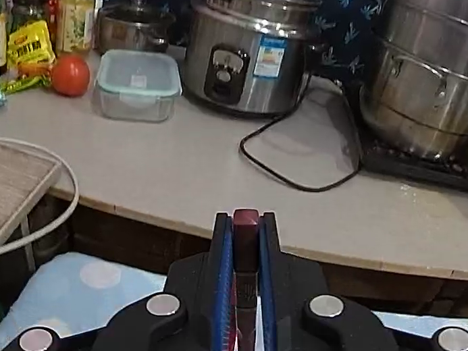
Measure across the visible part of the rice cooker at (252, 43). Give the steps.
Physical size ≈ 22.9 cm
Edge pixels: (189, 33), (309, 53)
Apparent size = √((309 - 189)² + (53 - 33)²) = 122 px
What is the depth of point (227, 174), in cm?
62.2
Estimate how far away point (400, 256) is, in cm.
52.3
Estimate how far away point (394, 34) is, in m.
0.673
